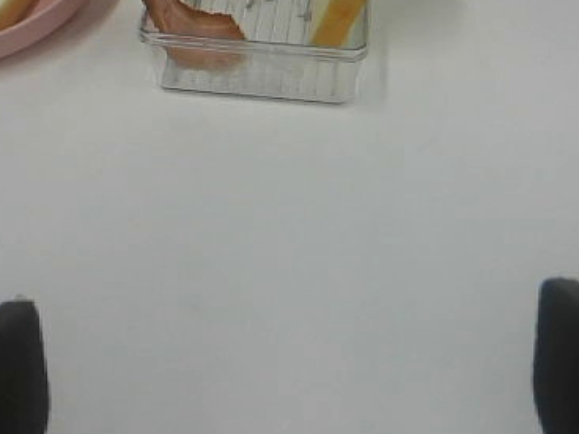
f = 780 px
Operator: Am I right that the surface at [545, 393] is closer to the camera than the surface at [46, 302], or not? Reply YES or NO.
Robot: YES.
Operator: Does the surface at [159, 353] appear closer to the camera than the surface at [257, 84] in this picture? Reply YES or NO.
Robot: YES.
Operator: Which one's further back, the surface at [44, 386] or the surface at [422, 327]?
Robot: The surface at [422, 327].
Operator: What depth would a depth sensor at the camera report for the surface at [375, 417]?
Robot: 360 mm.
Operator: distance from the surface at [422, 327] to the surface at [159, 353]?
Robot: 125 mm.
